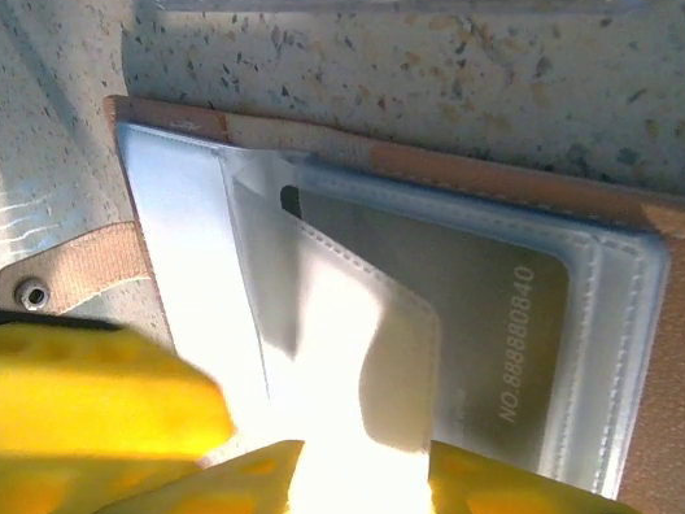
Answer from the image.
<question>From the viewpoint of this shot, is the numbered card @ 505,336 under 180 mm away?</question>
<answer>yes</answer>
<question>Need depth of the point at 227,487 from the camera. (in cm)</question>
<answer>7.0 cm</answer>
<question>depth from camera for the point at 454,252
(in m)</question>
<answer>0.080 m</answer>
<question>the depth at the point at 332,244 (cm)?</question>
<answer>9.8 cm</answer>
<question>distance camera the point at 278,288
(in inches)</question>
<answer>4.7 in</answer>
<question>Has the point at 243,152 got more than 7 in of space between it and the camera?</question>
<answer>no</answer>
